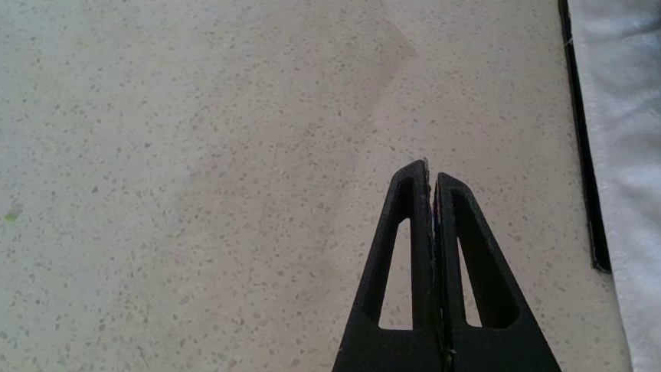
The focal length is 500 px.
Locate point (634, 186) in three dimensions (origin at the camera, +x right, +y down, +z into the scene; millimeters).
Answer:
(191, 0, 296)

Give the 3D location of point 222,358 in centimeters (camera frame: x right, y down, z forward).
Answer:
(-5.6, 9.1, 26.4)

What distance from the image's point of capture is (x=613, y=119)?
314 millimetres

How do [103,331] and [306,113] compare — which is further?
[306,113]

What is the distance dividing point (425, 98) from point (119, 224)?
0.683ft

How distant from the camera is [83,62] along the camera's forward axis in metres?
0.369

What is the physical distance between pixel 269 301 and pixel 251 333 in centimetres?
1.9

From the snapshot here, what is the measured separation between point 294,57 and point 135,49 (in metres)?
0.114

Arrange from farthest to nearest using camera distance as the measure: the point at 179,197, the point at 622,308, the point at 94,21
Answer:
the point at 94,21
the point at 179,197
the point at 622,308

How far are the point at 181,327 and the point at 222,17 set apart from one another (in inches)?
9.16

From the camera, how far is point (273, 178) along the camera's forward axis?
31.3 centimetres

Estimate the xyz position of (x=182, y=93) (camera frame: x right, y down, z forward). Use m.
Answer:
(-0.099, -0.063, 0.350)

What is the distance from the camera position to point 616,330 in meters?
0.257

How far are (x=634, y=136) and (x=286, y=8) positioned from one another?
266 mm

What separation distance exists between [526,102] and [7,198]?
0.334 m

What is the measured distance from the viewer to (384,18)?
1.254ft

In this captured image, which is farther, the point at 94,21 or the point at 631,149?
the point at 94,21

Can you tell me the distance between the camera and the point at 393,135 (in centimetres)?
32.5

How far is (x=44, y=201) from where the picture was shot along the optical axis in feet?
1.029

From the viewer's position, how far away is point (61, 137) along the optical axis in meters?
0.336

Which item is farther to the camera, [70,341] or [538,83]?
[538,83]

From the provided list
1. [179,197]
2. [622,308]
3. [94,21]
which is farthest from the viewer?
[94,21]

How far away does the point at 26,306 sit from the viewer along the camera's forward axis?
0.283m
